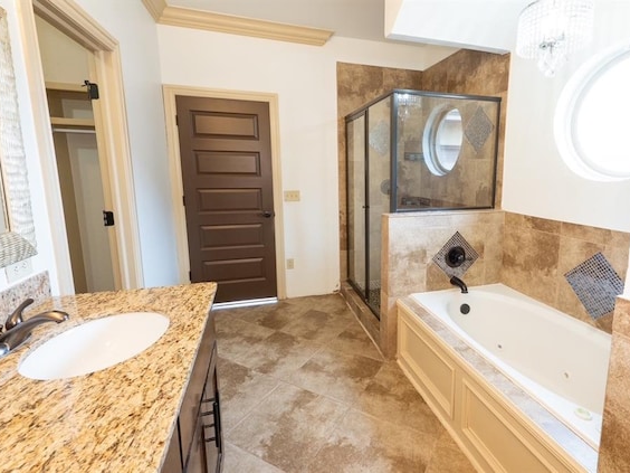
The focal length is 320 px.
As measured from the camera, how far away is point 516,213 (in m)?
2.25

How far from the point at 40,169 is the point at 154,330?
0.75m

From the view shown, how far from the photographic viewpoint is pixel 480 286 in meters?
2.39

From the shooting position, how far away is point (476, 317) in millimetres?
2220

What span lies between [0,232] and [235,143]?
86.3 inches

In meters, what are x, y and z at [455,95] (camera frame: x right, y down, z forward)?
(1.00, -1.00, 2.26)

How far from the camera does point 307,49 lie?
3072 mm

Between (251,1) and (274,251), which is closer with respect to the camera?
(251,1)

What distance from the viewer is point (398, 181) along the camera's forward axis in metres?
2.26

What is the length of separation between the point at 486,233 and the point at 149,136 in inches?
102

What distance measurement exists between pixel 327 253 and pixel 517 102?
6.86 feet

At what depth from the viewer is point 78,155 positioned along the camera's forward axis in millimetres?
2383

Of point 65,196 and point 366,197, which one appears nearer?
point 65,196

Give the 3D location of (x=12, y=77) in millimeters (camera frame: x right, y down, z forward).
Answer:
(-997, -524, 1098)

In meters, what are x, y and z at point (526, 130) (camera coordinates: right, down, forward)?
(1.42, -0.71, 2.10)

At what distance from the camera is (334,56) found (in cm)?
314

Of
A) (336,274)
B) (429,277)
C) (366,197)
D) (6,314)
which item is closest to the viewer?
(6,314)

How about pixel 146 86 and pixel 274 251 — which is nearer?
pixel 146 86

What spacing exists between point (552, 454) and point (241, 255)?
2715 millimetres

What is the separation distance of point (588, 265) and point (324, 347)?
5.80ft

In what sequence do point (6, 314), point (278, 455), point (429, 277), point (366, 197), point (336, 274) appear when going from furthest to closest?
1. point (336, 274)
2. point (366, 197)
3. point (429, 277)
4. point (278, 455)
5. point (6, 314)

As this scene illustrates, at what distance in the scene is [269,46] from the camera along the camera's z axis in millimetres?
2988

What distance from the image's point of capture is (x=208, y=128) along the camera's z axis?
2.98 m
